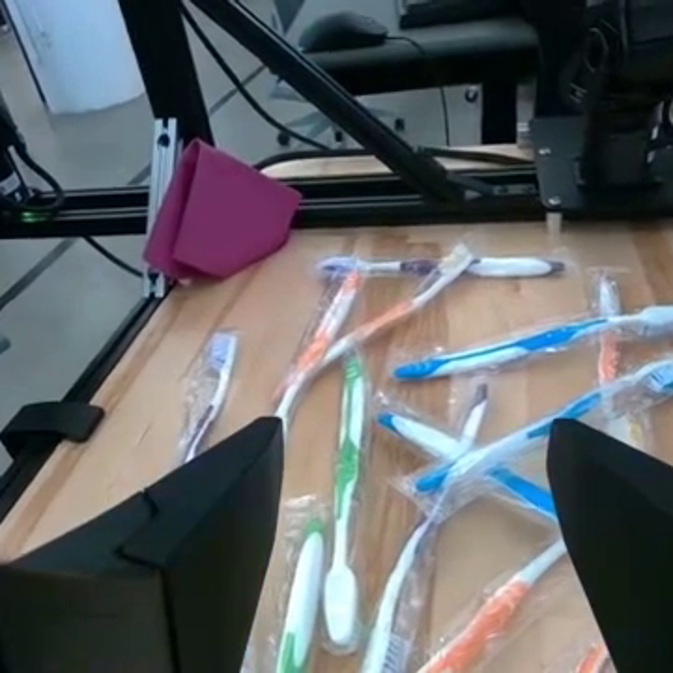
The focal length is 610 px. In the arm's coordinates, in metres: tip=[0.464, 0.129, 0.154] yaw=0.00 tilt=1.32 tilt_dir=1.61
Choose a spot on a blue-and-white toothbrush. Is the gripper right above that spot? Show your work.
Blue-and-white toothbrush: pixel (668, 374)
Where the gripper would land: below the picture
Error right in the picture ≈ 0.141 m
Error up in the picture ≈ 0.185 m
Picture right, in the arm's axes = (cos(yaw), sin(yaw)) = (cos(0.00), sin(0.00)) = (1.000, 0.000)
Picture up, in the arm's axes = (-sin(yaw), cos(yaw)) = (0.000, 1.000)
Move = error right × picture right + error up × picture up = 0.141 × (1.000, 0.000) + 0.185 × (0.000, 1.000) = (0.141, 0.185) m
Target = tip + move = (0.464, 0.129) + (0.141, 0.185) = (0.605, 0.314) m
Length of the move = √(0.141² + 0.185²) = 0.233 m
Lined up (within 0.02 m)? 0.233 ≥ 0.02, so no
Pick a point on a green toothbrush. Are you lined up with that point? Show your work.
Green toothbrush: pixel (341, 597)
Where the gripper would land: below the picture
Error right in the picture ≈ -0.038 m
Error up in the picture ≈ 0.066 m
Picture right, in the arm's axes = (cos(yaw), sin(yaw)) = (cos(0.00), sin(0.00)) = (1.000, 0.000)
Picture up, in the arm's axes = (-sin(yaw), cos(yaw)) = (0.000, 1.000)
Move = error right × picture right + error up × picture up = -0.038 × (1.000, 0.000) + 0.066 × (0.000, 1.000) = (-0.038, 0.066) m
Target = tip + move = (0.464, 0.129) + (-0.038, 0.066) = (0.426, 0.195) m
Length of the move = √((-0.038)² + 0.066²) = 0.076 m
Lined up (within 0.02 m)? 0.076 ≥ 0.02, so no
